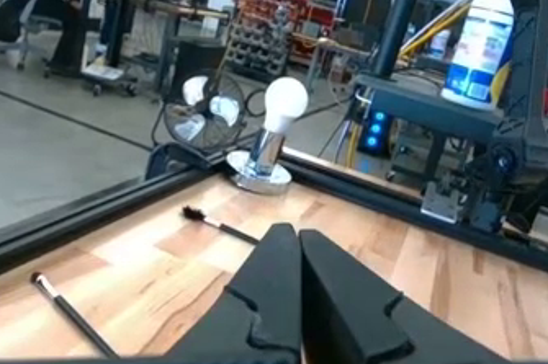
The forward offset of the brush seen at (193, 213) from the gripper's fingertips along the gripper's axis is 31.3 centimeters.
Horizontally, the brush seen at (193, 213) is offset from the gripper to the left.
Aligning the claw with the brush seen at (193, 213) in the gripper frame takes 6.4 centimeters to the left and 14.3 centimeters down.
